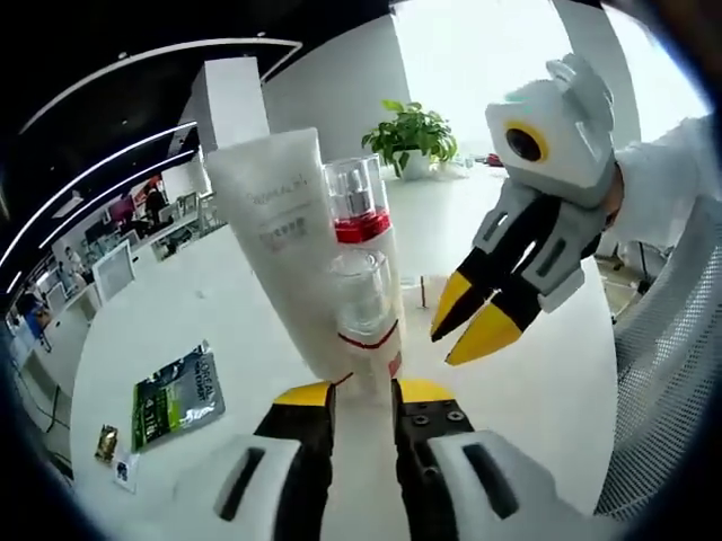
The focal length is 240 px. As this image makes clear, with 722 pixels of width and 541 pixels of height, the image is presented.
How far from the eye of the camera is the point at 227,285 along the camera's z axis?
38.3cm

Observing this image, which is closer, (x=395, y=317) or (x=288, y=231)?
(x=288, y=231)

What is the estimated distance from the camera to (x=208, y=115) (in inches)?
71.32

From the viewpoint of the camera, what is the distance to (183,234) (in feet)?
7.232

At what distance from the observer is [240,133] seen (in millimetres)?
2120

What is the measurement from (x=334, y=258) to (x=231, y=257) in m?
0.494

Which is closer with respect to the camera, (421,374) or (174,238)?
(421,374)

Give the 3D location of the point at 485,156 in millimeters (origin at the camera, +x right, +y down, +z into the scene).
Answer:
(800, -760, 1300)

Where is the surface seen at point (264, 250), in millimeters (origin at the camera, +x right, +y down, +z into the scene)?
(-45, -9, 100)

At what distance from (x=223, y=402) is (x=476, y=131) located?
2.521 meters

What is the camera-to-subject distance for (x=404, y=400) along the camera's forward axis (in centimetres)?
8.5

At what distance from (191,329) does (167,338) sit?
55 mm

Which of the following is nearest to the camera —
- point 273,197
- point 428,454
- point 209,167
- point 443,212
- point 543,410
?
point 428,454

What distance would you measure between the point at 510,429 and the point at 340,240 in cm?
17.7

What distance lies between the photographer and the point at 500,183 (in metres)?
0.715

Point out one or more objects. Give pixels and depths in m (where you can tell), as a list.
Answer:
- red band (359, 220)
- white table (169, 293): 0.412 m
- tall white tube (282, 236): 0.103 m
- small clear-capped bottle (364, 299)
- green sachet (176, 395)

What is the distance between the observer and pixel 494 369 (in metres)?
0.165

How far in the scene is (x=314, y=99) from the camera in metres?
2.559
